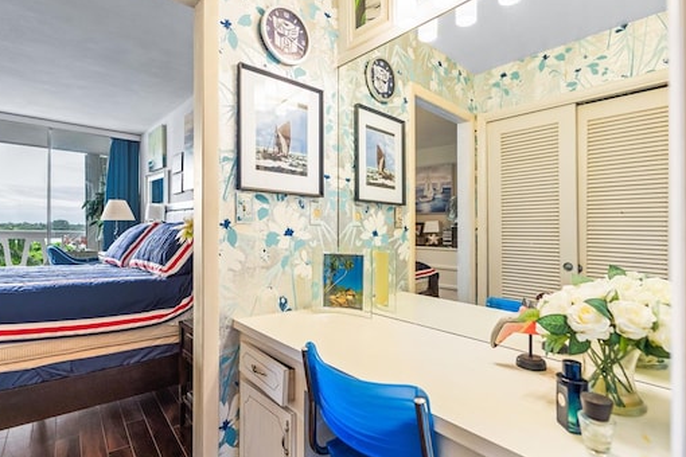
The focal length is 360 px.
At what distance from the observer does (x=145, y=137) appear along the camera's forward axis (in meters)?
5.11

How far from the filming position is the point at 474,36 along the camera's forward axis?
1.32m

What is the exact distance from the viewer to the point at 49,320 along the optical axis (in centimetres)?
183

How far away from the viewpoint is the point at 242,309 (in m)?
1.52

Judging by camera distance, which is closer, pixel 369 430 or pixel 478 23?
pixel 369 430

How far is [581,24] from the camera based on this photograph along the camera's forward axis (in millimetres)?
1054

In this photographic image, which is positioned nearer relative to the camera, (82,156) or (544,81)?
(544,81)

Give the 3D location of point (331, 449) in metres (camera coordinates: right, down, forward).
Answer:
(-0.03, 0.65, 1.04)

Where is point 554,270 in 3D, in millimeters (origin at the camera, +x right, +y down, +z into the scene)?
(663, 132, 1105)

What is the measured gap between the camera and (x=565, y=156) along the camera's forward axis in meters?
1.08

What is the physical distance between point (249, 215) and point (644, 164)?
4.39 feet

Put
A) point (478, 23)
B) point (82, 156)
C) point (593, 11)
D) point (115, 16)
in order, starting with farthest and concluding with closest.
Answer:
point (82, 156) → point (115, 16) → point (478, 23) → point (593, 11)

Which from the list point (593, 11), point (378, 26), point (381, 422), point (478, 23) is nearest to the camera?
point (381, 422)

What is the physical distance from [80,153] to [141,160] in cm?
80

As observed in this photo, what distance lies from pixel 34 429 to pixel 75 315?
30.8 inches

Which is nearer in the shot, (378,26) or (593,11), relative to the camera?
(593,11)

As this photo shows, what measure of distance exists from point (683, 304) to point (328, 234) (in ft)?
4.94

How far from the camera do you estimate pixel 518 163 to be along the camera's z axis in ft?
3.88

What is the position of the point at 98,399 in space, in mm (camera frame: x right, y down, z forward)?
(-1300, 914, 1908)

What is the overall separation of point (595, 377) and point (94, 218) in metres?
5.97

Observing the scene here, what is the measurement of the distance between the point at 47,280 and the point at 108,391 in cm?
86

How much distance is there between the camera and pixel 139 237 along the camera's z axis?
126 inches

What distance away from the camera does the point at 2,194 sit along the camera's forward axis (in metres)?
4.47
